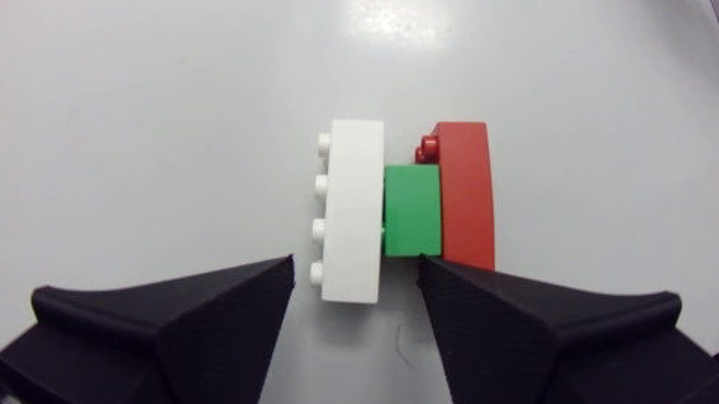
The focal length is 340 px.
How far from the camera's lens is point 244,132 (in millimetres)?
150

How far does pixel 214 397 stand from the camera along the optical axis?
0.064m

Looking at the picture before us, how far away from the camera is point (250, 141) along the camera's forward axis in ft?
0.492

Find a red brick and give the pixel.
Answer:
(468, 192)

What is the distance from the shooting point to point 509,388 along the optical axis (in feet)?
0.201

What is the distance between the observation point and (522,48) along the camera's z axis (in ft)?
0.505

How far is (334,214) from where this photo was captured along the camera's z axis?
11.5 cm

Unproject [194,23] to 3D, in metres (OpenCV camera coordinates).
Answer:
(-0.093, -0.099, 0.157)

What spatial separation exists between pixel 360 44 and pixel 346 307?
123 millimetres

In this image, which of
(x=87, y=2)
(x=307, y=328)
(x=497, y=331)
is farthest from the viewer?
(x=87, y=2)

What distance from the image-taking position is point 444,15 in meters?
0.156

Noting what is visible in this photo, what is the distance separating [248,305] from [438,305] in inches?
2.50

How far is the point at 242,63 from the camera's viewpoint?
0.154 m

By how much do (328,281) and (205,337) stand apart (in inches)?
2.13

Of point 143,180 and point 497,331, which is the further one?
point 143,180

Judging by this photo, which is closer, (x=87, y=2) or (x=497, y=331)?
(x=497, y=331)

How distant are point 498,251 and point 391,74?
9.6cm

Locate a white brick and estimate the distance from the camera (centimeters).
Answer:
[351, 208], 11.5 centimeters

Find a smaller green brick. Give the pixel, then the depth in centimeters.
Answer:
(412, 211), 11.4 centimeters

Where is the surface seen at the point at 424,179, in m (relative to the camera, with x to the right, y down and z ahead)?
(0.022, -0.008, 0.115)
